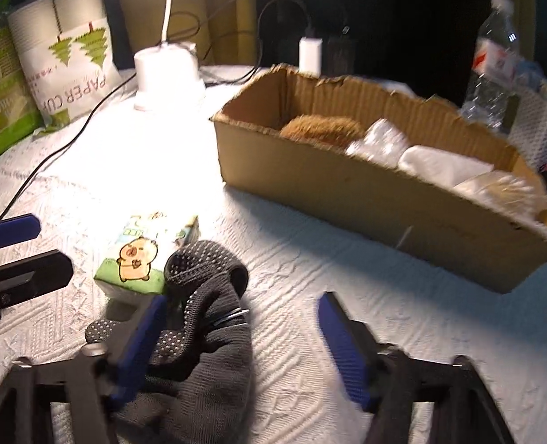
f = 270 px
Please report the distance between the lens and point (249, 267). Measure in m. About 0.170 meters from the camera.
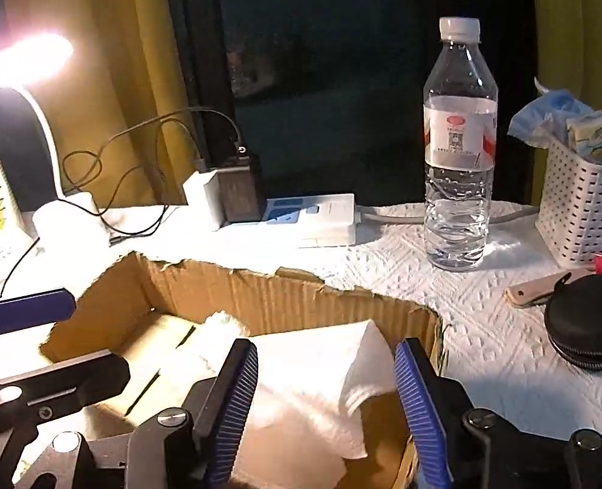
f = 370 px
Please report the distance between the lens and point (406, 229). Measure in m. About 0.397 meters from the camera.
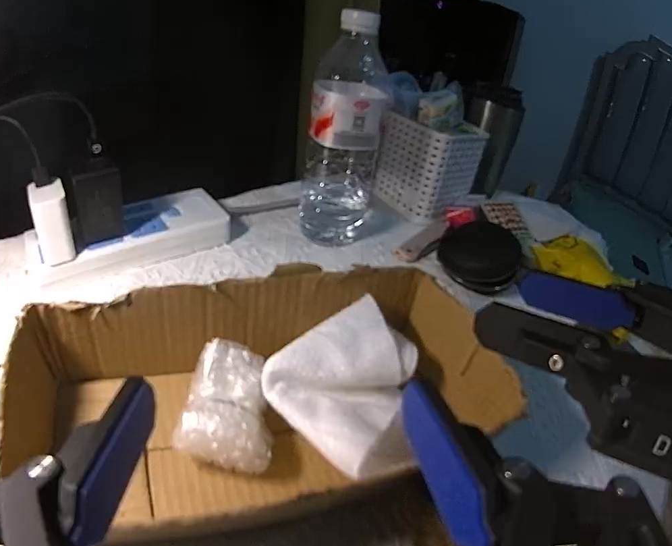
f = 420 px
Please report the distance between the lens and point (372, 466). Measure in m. About 0.173 meters from the camera.
